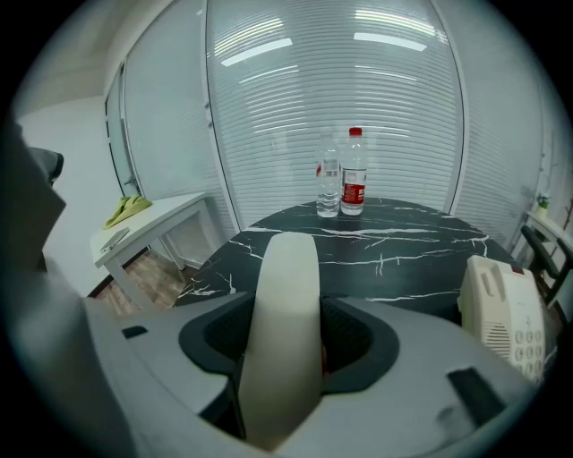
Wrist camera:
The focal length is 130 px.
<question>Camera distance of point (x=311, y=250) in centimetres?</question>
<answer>12.8</answer>
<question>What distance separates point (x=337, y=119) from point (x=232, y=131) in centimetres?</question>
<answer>44.4</answer>
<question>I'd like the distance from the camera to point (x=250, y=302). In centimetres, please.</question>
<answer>9.6</answer>
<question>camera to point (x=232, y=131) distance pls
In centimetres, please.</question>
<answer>50.8</answer>
